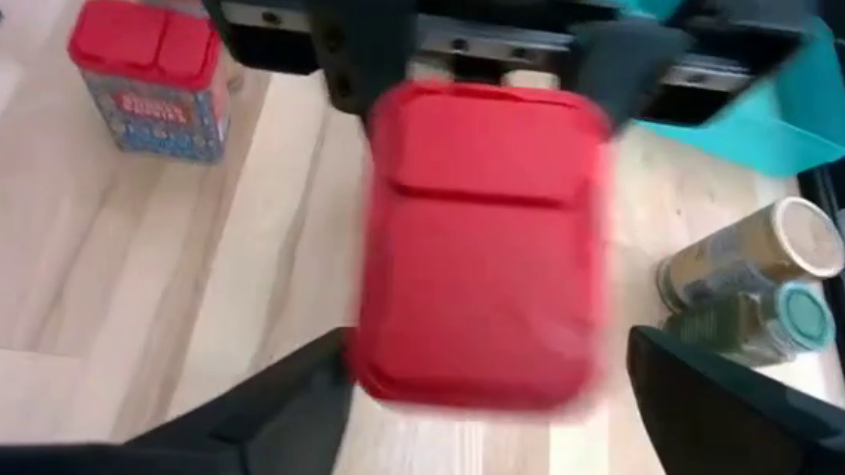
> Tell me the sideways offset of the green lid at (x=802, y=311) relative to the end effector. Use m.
The off-center distance of the green lid at (x=802, y=311) from the gripper centerline is 0.209 metres to the right.
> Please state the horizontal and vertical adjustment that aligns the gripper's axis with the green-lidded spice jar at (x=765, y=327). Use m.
The alignment correction needed for the green-lidded spice jar at (x=765, y=327) in the gripper frame is 0.188 metres to the right and 0.084 metres down.
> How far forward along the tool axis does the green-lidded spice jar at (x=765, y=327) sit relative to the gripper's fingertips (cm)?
Depth-wise, along the approach, the green-lidded spice jar at (x=765, y=327) lies in front of the fingers by 16.7 centimetres.
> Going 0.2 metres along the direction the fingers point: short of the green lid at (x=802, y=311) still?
Nope
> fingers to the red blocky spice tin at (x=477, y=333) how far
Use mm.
The separation between the fingertips and the red blocky spice tin at (x=477, y=333) measures 25 millimetres.
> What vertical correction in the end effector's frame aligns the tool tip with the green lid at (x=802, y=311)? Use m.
The TCP, moving up or down in the gripper's own frame to center on the green lid at (x=802, y=311), needs to go 0.073 metres down.
